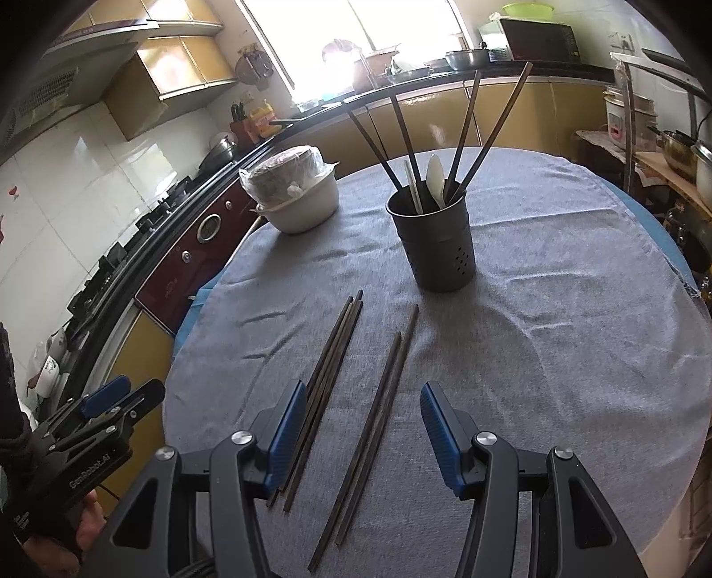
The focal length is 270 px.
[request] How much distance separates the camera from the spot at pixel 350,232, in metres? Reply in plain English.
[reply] I'd estimate 0.450m.
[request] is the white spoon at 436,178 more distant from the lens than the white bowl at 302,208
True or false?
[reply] false
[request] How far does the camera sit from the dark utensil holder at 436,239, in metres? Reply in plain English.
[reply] 0.238m from the camera.
